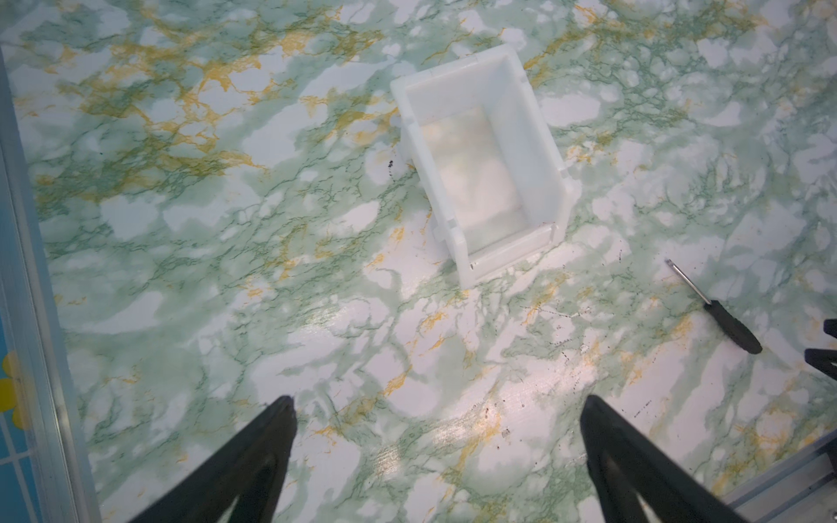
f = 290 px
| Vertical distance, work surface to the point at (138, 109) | 0 centimetres. |
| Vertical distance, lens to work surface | 31 centimetres. |
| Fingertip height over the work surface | 21 centimetres. |
